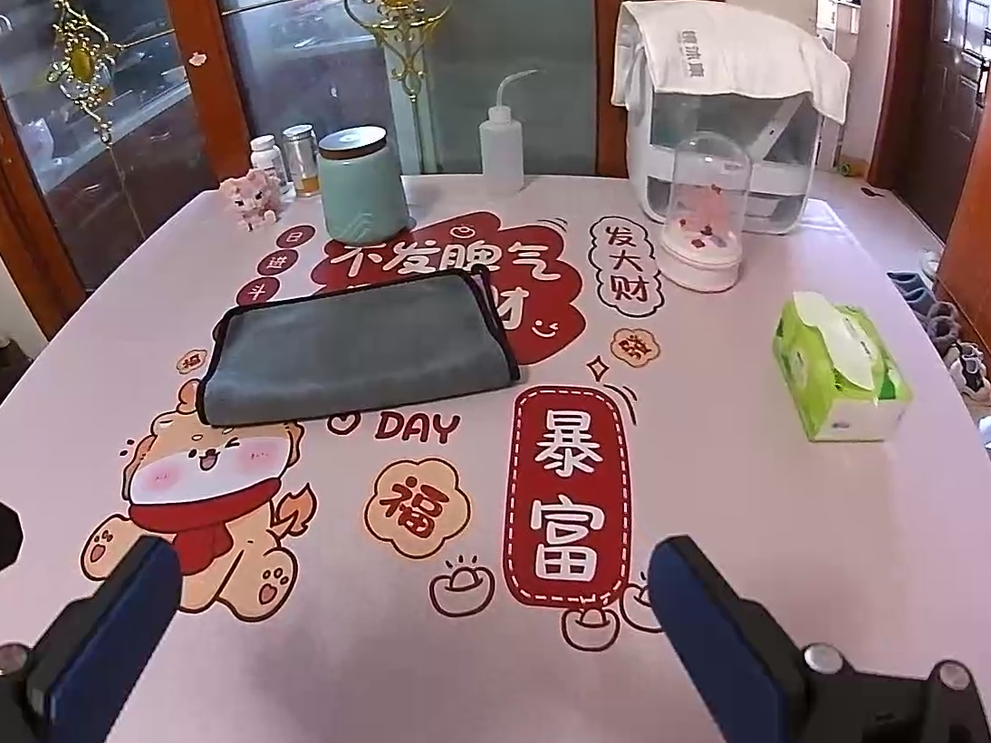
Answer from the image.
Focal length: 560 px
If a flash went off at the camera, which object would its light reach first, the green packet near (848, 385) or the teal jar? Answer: the green packet
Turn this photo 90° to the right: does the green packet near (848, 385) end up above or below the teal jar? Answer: below
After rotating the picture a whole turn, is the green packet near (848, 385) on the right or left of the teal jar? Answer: right
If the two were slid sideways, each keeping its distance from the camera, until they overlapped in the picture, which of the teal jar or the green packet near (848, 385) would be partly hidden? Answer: the teal jar
